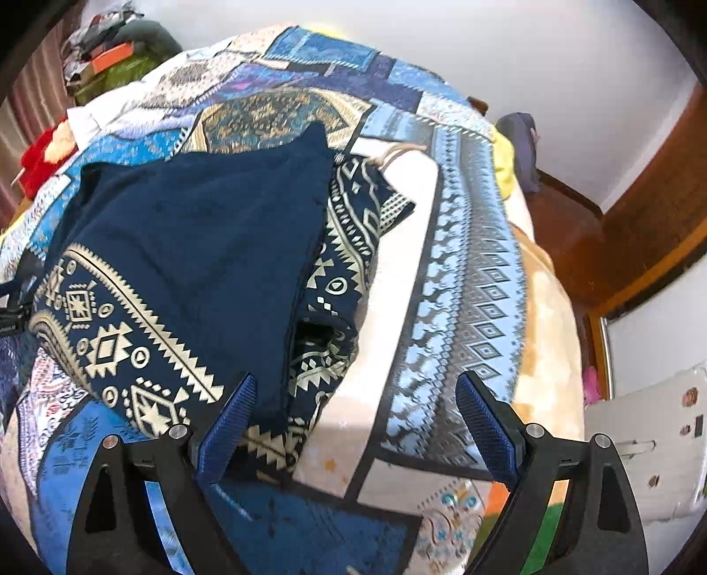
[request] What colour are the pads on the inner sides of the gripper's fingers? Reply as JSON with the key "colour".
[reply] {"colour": "blue"}
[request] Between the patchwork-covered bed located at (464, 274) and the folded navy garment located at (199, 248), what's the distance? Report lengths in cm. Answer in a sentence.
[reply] From the patchwork-covered bed located at (464, 274) to the folded navy garment located at (199, 248) it is 18.7 centimeters.
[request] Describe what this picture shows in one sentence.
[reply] A two-fingered gripper is held over a bed with a patchwork cover, on which lies a folded dark navy cloth item with cream geometric patterns.
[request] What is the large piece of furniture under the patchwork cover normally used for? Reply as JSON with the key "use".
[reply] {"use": "sleeping or resting on"}
